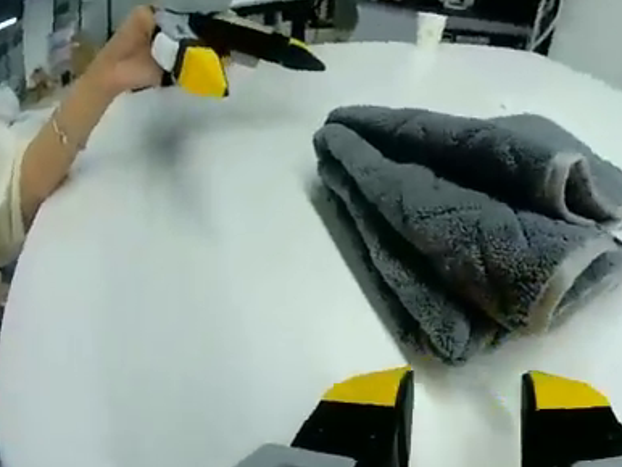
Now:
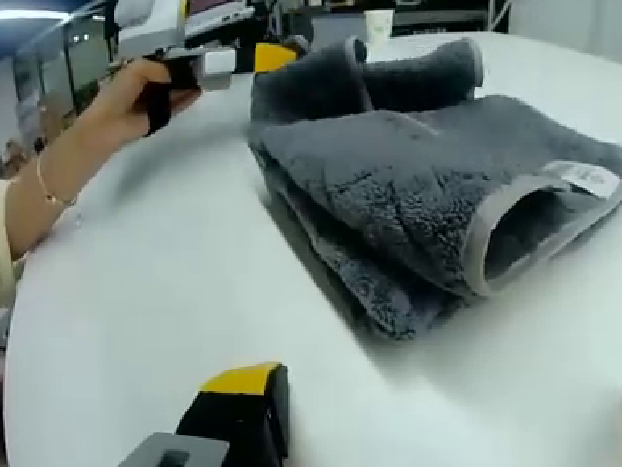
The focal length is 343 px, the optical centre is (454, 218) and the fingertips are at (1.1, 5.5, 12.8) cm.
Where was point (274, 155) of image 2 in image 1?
[338, 156]
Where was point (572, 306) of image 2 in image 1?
[595, 348]
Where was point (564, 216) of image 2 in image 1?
[606, 269]
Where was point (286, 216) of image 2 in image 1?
[335, 216]
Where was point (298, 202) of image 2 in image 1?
[361, 210]
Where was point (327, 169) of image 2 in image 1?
[406, 192]
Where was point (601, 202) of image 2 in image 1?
out of view
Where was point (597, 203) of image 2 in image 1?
out of view
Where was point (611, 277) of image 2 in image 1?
out of view
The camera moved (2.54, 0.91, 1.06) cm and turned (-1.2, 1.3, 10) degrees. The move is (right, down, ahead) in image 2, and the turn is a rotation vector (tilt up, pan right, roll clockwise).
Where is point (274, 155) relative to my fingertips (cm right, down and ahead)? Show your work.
In image 1: (338, 156)
Lens distortion: too large to triangulate
Depth ~ 16.6 cm
Right of the camera ~ -9.8 cm
Down from the camera ~ -3.5 cm
Offset = (right, down, depth) - fingertips = (-9.8, -3.5, 16.6) - (1.1, 5.5, 12.8) = (-10.9, -9.0, 3.8) cm
Between the fingers? no
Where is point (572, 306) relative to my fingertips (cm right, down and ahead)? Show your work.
In image 1: (595, 348)
Lens distortion: too large to triangulate
Depth ~ 15.8 cm
Right of the camera ~ 5.8 cm
Down from the camera ~ 4.4 cm
Offset = (right, down, depth) - fingertips = (5.8, 4.4, 15.8) - (1.1, 5.5, 12.8) = (4.7, -1.1, 3.0) cm
Between the fingers? no
